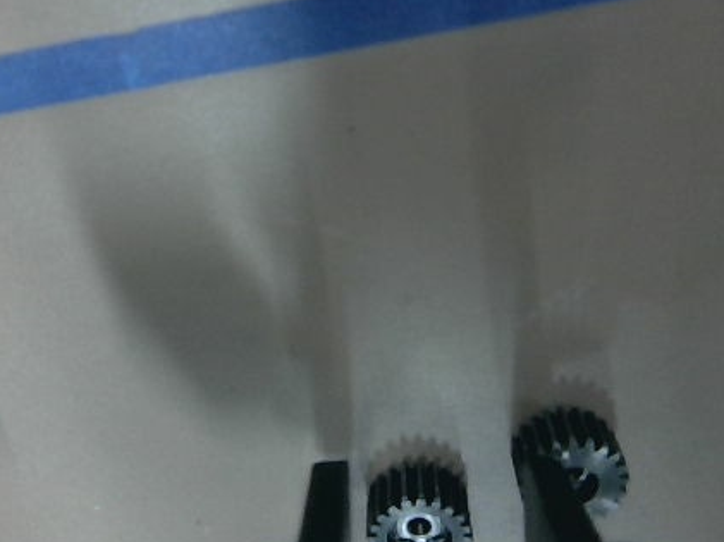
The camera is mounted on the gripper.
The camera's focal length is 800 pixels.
camera distance: the spot at pixel (568, 12) less than the spot at pixel (140, 489)? Yes or no?
Yes.
Along the camera's optical axis, how much farther is the spot at pixel (681, 425) than the spot at pixel (527, 64)? Report lengths in centimetres. Digits only.
3.2
Is it more than 9 centimetres from the camera to the spot at pixel (449, 343)? Yes or no?
Yes.
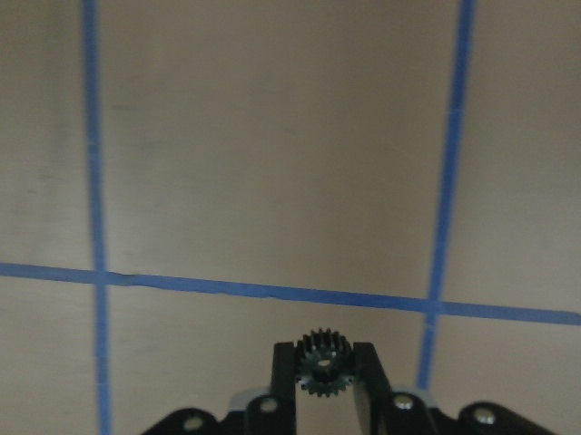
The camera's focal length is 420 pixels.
camera distance: the spot at pixel (82, 380) less than the spot at pixel (278, 16)? Yes or no?
No.
Is it more than 13 centimetres from the camera to the spot at pixel (336, 202)? Yes or no?
Yes.
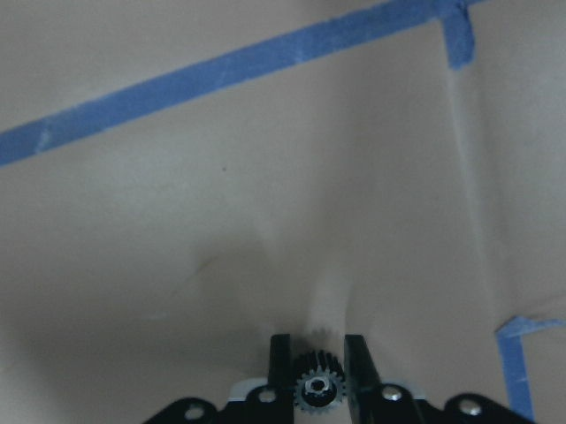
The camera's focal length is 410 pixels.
camera distance: the spot at pixel (508, 403) less than the spot at pixel (320, 210)? Yes or no?
No.
Is it more than 30 centimetres from the camera to the spot at pixel (495, 274)? Yes or no?
No.
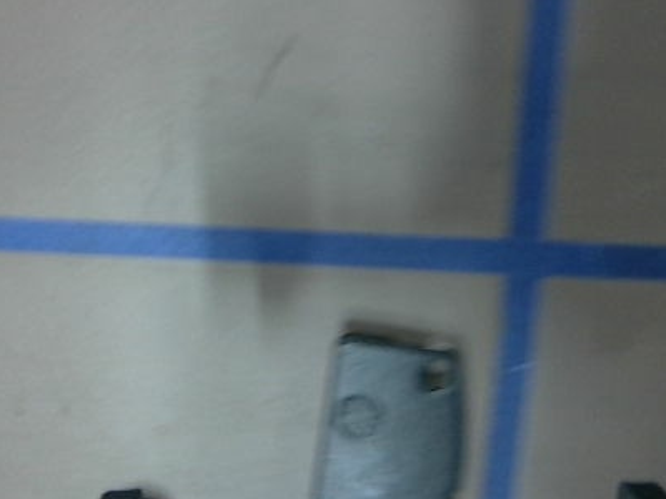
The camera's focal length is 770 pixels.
Is it more than 8.4 centimetres from the camera to the spot at pixel (373, 115)? Yes or no?
Yes.
